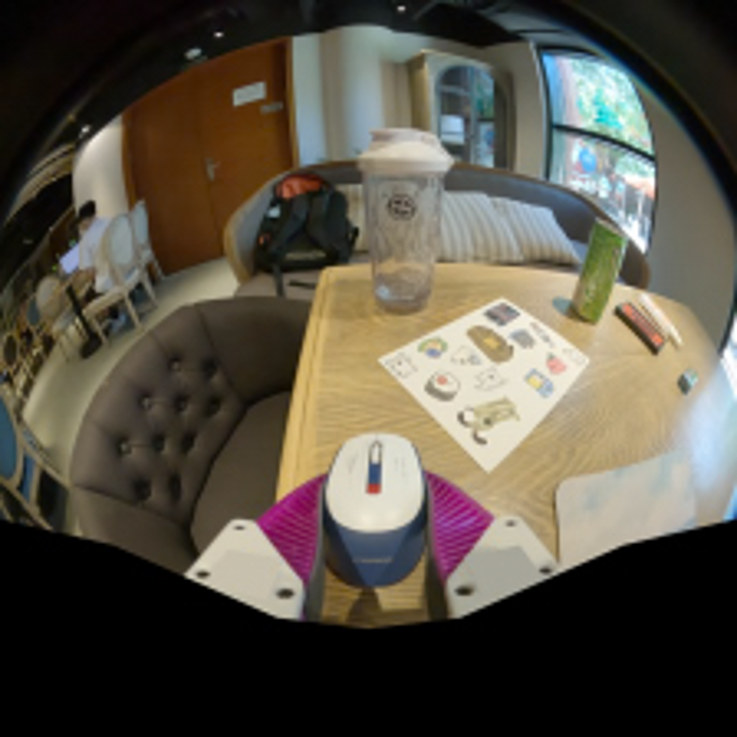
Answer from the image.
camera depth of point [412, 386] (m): 0.27
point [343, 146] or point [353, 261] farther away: point [343, 146]
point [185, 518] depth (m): 0.40
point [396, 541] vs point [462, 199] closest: point [396, 541]
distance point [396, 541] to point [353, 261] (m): 0.98
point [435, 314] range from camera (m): 0.35
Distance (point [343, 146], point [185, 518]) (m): 2.76
